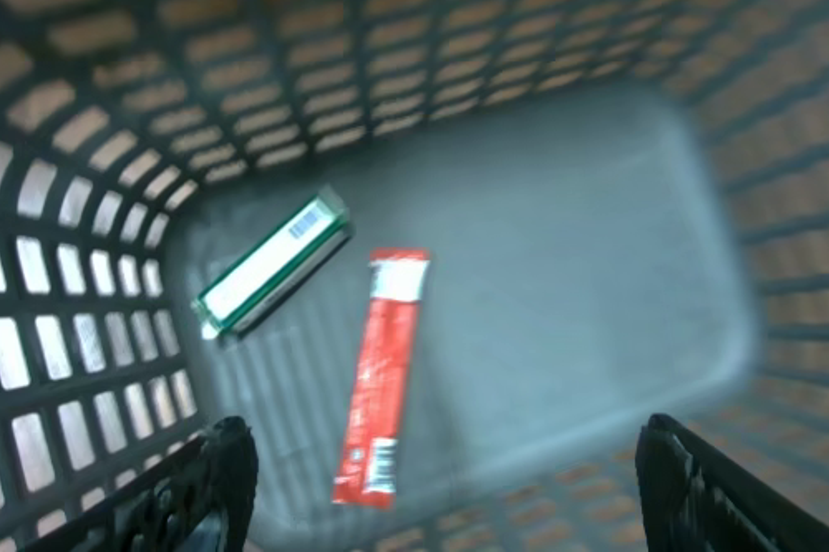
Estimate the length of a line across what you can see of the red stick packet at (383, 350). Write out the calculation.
Real span ≈ 15.4 cm
Endpoints: (362, 505), (398, 249)
Span in pixels = √((398 − 362)² + (505 − 249)²) = 259 px
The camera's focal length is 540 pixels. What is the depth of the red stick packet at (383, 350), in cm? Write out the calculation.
Distance from the camera = focal length × real span / span in pixels = 540 × 15.4 / 259 = 32.1 cm
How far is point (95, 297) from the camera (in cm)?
24.1
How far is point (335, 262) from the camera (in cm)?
33.6
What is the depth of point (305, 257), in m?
0.304
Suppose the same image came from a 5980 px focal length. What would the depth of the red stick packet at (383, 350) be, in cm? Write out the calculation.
Distance from the camera = focal length × real span / span in pixels = 5980 × 15.4 / 259 = 355.6 cm
